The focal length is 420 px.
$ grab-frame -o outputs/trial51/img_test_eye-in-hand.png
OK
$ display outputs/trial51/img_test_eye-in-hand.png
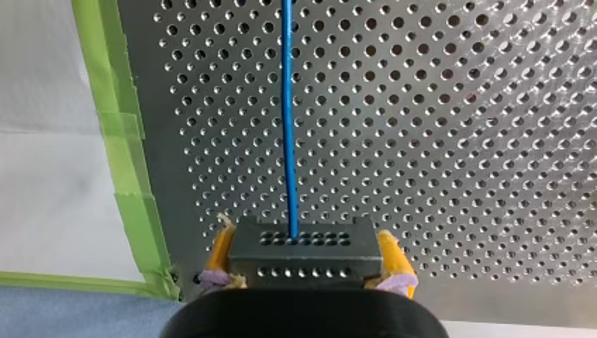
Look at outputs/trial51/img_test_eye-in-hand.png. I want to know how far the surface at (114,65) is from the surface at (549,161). approx 382 mm
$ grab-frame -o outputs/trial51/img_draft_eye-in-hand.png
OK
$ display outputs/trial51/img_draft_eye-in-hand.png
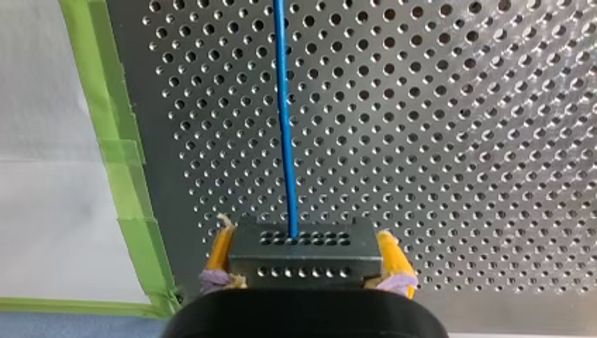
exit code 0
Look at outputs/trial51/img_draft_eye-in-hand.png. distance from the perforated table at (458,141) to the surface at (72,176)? 373 mm
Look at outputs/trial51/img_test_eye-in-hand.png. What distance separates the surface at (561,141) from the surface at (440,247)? Approximately 143 mm.
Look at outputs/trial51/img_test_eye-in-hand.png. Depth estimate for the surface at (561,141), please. 354 mm from the camera.
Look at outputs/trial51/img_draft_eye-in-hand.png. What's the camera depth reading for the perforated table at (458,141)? Estimated at 358 mm.
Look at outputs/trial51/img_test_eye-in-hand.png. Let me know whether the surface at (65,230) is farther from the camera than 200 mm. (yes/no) yes
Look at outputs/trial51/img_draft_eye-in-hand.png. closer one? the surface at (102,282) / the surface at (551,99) The surface at (551,99) is in front.
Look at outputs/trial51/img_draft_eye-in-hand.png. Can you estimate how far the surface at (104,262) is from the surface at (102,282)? 35 mm or so.
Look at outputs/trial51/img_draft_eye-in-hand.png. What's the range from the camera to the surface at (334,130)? Maybe 367 mm.
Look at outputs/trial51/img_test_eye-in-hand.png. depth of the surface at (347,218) Its depth is about 422 mm.
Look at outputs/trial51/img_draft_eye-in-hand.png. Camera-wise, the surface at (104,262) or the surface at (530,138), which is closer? The surface at (530,138) is the nearer one.
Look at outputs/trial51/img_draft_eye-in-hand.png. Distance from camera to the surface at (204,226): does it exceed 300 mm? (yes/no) yes
